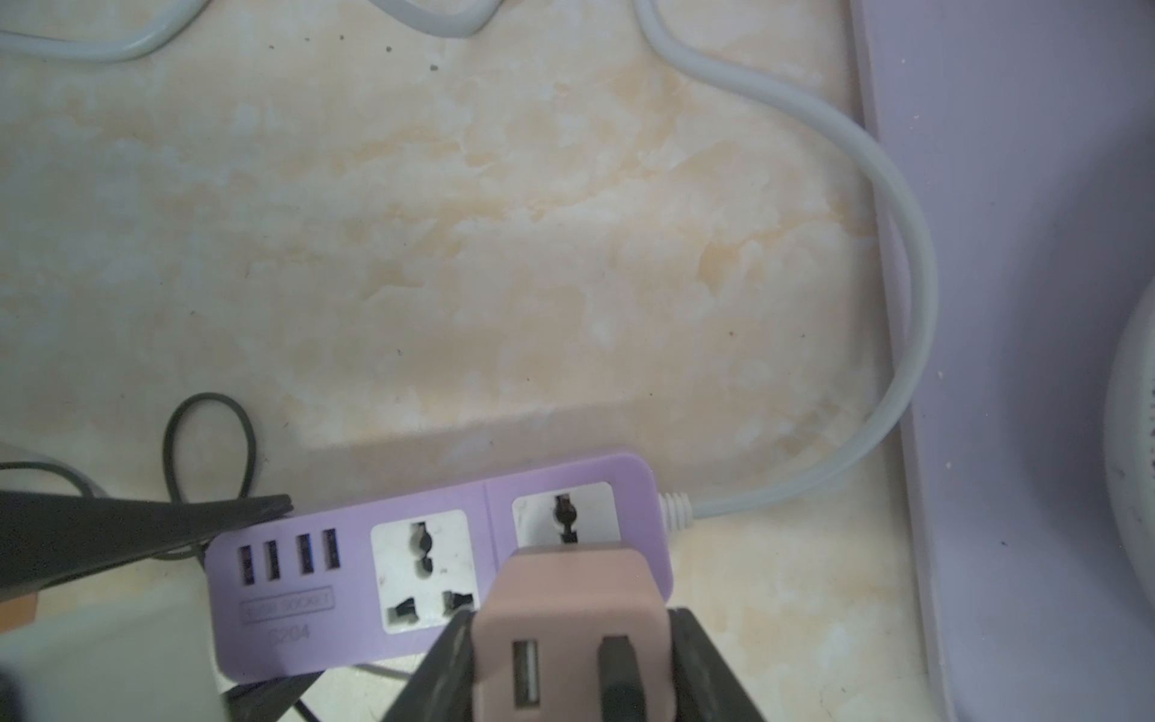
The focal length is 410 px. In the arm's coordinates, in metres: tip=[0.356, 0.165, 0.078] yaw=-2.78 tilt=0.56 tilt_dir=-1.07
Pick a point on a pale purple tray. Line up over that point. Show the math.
Pale purple tray: pixel (1008, 91)
Going straight down, the gripper lands at: (574, 602)
Gap right in the image ≈ 0.161 m
Gap up in the image ≈ 0.156 m
Image right, in the arm's axes = (cos(yaw), sin(yaw)) = (cos(-2.78), sin(-2.78)) = (-0.935, -0.354)
Image up, in the arm's axes = (-sin(yaw), cos(yaw)) = (0.354, -0.935)
Move = gap right × image right + gap up × image up = 0.161 × (-0.935, -0.354) + 0.156 × (0.354, -0.935) = (-0.095, -0.203) m
Target = tip + move = (0.356, 0.165) + (-0.095, -0.203) = (0.261, -0.038) m
Distance to move = √((-0.095)² + (-0.203)²) = 0.224 m
Lined up to begin with (within 0.02 m)? 0.224 ≥ 0.02, so no
